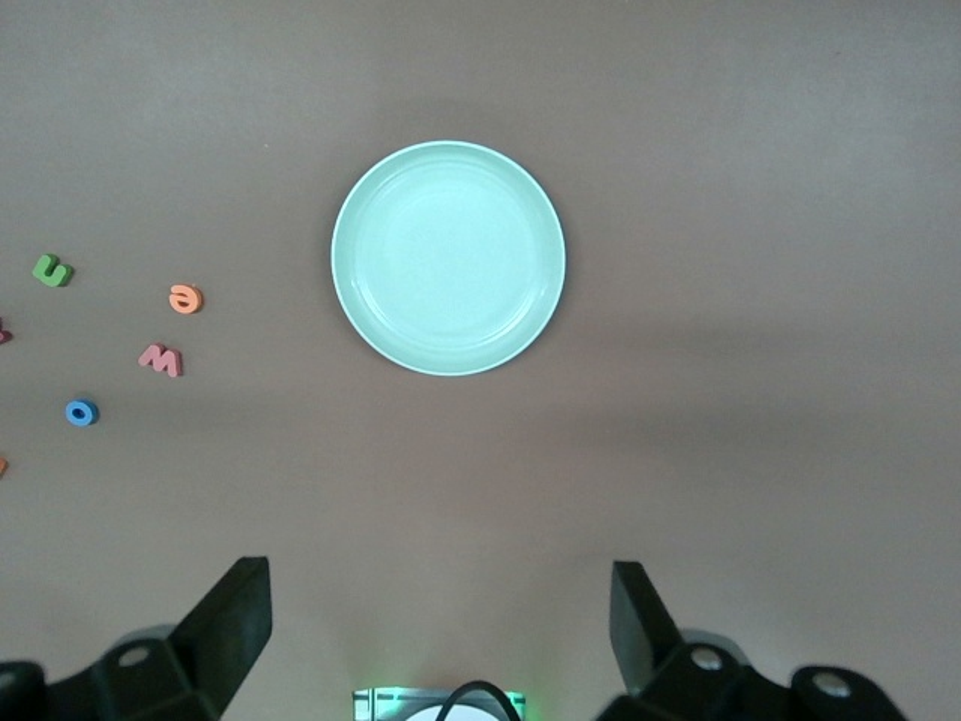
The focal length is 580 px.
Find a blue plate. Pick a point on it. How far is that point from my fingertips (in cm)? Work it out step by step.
Where the fingertips would meet: pixel (445, 574), depth ≈ 16.4 cm
Blue plate: pixel (448, 248), depth ≈ 51.0 cm
Ahead = object depth − fingertip depth = 51.0 − 16.4 = 34.6 cm
Right of the fingertips ≈ -2.1 cm
Down from the fingertips ≈ -16.0 cm
Total distance = √(ahead² + right² + down²) = √(34.6² + (-2.1)² + (-16.0)²) = 38.2 cm
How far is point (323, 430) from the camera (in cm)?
56.4
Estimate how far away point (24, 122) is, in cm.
47.9
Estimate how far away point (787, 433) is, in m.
0.573
